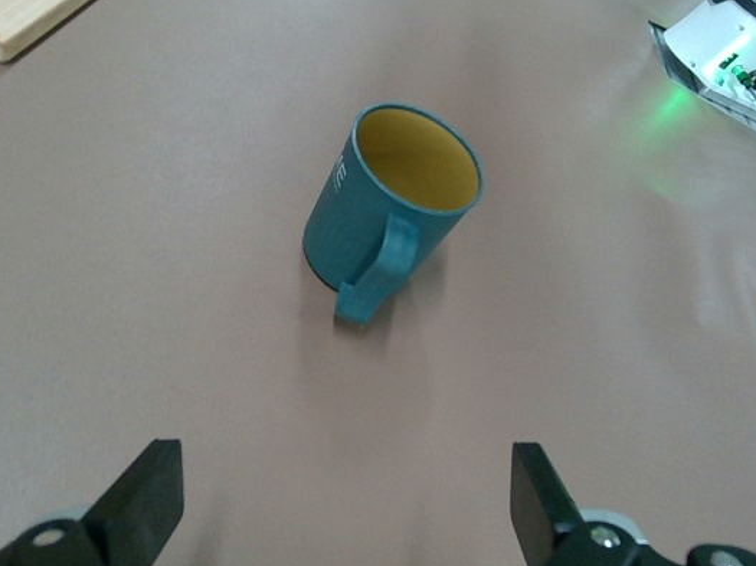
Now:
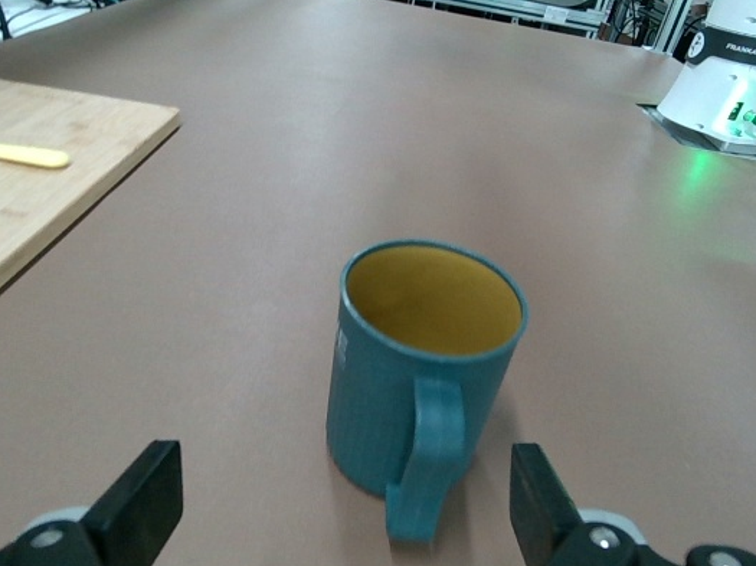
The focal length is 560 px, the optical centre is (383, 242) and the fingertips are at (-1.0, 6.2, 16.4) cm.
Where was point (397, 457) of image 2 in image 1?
[356, 265]
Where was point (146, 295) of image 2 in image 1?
[169, 78]
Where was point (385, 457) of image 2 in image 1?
[347, 263]
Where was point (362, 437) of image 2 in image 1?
[335, 243]
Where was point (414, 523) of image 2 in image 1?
[357, 310]
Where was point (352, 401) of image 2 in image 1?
[336, 216]
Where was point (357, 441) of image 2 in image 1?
[329, 246]
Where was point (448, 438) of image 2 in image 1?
[401, 261]
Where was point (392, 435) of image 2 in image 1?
[358, 249]
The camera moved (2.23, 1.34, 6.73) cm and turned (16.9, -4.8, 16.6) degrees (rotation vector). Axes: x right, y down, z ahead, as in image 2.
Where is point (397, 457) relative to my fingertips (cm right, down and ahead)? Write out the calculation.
In image 1: (356, 265)
Lens distortion: small
Corrected for the turn = (356, 265) rotated by (-16.9, 4.8, -16.6) degrees = (435, 436)
Shift in x = 435 − 397 = 38 px
Pixels from centre = 435 − 383 = 52 px
Depth = (focal length × move right − pixels from centre × move ahead) / shift = (560 × 2.23 − 52 × 6.73) / 38 = (1248.8 − 349.96) / 38 = 898.84 / 38 = 23.7 cm
Right of the camera = (x − centre x) × depth / focal length = (397 − 383) × 23.7 / 560 = 0.6 cm
Down from the camera = (y − centre y) × depth / focal length = (457 − 242) × 23.7 / 560 = 9.1 cm
From the fingertips = (right, down, depth) − fingertips = (0.6, 9.1, 23.7) − (-1.0, 6.2, 16.4) = (1.6, 2.9, 7.3) cm
Is that point where the fingertips would close? no
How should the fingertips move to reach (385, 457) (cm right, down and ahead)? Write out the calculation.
In image 1: (347, 263)
Lens distortion: small
Corrected for the turn = (347, 263) rotated by (-16.9, 4.8, -16.6) degrees = (426, 436)
Shift in x = 426 − 385 = 41 px
Pixels from centre = 426 − 383 = 43 px
Depth = (focal length × move right − pixels from centre × move ahead) / shift = (560 × 2.23 − 43 × 6.73) / 41 = (1248.8 − 289.39) / 41 = 959.41 / 41 = 23.4 cm
Right of the camera = (x − centre x) × depth / focal length = (385 − 383) × 23.4 / 560 = 0.1 cm
Down from the camera = (y − centre y) × depth / focal length = (457 − 242) × 23.4 / 560 = 9.0 cm
From the fingertips = (right, down, depth) − fingertips = (0.1, 9.0, 23.4) − (-1.0, 6.2, 16.4) = (1.1, 2.8, 7.0) cm
Is that point where the fingertips would close? no
